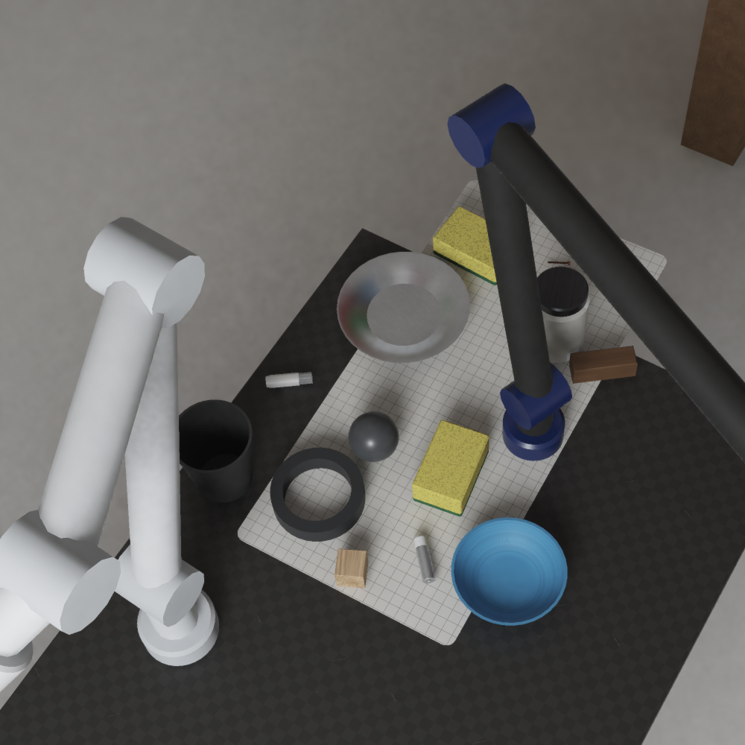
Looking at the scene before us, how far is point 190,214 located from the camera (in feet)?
9.71

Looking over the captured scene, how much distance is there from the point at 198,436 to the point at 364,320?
10.04 inches

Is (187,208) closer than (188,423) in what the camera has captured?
No

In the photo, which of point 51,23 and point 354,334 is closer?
point 354,334

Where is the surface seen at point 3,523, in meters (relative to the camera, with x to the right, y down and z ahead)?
(-0.683, 0.279, 2.618)

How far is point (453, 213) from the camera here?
5.659 feet

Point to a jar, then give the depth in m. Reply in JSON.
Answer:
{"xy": [564, 311], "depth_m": 1.549}

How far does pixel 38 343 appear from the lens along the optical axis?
2817mm

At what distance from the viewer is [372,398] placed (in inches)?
64.38

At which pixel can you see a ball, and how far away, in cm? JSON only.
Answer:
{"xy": [373, 436], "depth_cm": 154.9}

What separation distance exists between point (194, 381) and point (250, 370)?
0.362 ft

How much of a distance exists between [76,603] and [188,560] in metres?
0.57

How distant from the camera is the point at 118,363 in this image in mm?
1037

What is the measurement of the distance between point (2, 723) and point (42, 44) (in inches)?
83.67

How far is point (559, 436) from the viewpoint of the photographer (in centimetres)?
155.9

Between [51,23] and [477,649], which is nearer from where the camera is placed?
[477,649]

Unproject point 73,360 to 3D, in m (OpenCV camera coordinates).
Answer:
(-0.590, -0.023, 2.791)

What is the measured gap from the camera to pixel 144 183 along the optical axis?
301.0 cm

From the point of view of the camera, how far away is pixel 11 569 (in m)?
0.98
